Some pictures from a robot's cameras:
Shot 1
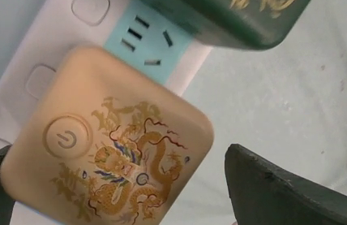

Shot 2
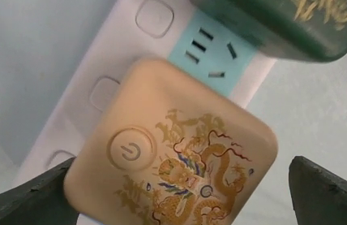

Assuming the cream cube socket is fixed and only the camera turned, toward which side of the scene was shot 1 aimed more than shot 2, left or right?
right

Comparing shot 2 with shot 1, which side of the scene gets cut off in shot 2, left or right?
right

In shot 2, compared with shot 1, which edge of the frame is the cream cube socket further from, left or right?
left

